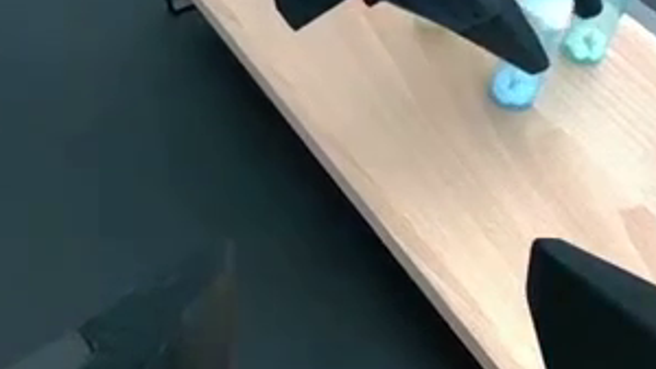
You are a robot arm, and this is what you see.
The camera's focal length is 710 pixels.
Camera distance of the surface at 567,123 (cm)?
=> 34.3 centimeters.
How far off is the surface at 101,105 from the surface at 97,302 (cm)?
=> 12.4 centimeters.
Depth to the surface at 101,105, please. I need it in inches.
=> 15.8 inches.
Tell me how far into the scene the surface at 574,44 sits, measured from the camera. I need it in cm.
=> 36.2 centimeters.
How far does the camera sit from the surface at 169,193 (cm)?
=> 36.9 centimeters.
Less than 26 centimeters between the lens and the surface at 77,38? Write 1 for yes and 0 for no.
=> 0
